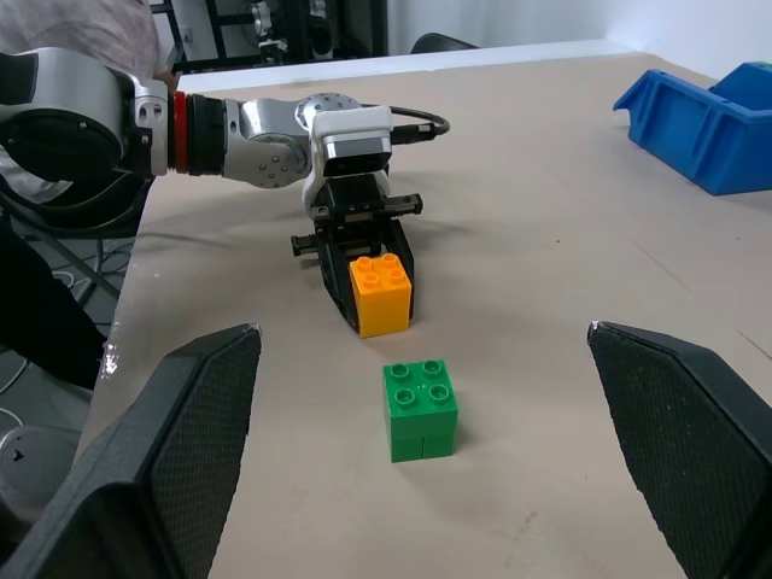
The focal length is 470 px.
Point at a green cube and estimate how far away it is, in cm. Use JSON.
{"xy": [419, 398], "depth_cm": 21.8}
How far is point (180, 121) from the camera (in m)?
0.32
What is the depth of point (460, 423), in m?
0.26
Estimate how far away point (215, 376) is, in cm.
7.5
